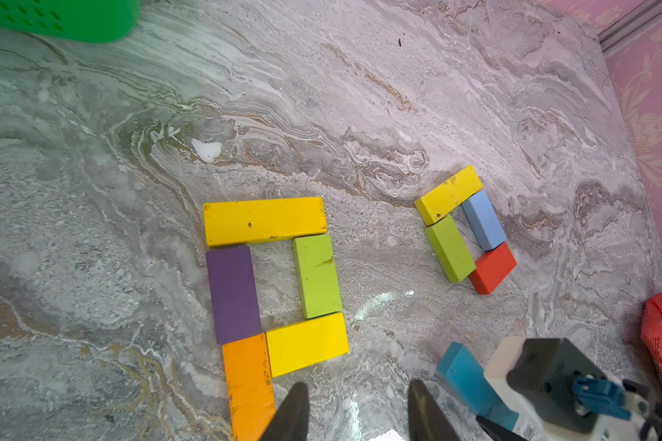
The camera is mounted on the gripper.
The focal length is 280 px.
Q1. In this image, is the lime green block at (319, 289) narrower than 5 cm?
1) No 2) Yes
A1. 2)

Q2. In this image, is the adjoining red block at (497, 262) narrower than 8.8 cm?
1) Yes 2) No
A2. 1)

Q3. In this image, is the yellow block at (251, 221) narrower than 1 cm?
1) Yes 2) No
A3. 2)

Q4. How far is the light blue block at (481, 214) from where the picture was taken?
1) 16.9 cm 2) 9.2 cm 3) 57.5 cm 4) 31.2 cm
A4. 4)

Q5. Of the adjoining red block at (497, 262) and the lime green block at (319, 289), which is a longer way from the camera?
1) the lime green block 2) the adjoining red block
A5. 2)

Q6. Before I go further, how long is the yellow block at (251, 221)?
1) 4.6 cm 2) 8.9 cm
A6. 2)

